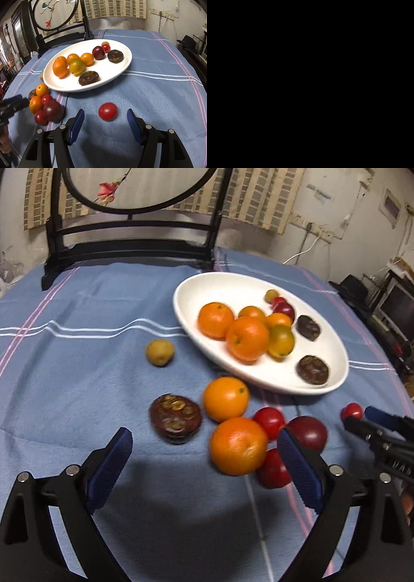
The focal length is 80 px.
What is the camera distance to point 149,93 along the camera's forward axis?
0.148 meters

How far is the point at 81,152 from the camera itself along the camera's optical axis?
9.2 centimetres

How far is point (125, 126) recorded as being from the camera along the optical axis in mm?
116

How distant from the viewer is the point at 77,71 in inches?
7.33

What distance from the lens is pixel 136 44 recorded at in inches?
12.40

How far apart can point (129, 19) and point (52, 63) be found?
98.5 centimetres

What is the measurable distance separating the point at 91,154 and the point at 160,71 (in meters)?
0.237

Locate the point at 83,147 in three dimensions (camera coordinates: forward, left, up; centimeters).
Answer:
(9.9, 3.2, -9.6)

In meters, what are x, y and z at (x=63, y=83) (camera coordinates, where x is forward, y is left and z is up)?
(0.190, 0.099, 0.002)

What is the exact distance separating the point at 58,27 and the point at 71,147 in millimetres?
511

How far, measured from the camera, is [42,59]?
346mm

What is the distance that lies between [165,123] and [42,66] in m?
0.450

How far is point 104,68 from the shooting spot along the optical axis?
8.31 inches

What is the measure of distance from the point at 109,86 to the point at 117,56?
0.277ft

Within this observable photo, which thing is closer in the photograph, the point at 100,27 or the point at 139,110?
the point at 139,110

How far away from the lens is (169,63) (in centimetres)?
20.0

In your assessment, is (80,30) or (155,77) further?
(80,30)

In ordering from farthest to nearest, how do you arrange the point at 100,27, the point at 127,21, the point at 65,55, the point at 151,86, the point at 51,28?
the point at 100,27 > the point at 127,21 > the point at 51,28 > the point at 65,55 > the point at 151,86

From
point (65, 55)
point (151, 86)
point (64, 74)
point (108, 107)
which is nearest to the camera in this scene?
point (108, 107)

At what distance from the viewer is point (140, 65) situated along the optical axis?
0.691 feet

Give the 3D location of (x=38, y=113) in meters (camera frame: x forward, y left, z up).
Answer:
(0.122, 0.129, -0.056)

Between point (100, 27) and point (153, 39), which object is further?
point (100, 27)

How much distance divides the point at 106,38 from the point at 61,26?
10.12 inches
